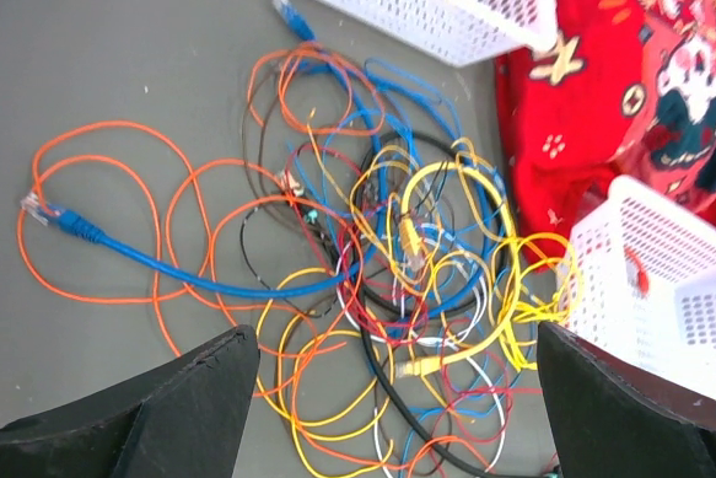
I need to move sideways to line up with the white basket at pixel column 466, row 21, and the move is 0.06 m to the right.
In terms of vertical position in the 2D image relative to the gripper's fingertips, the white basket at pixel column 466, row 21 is further up.
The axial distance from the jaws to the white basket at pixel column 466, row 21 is 0.37 m.
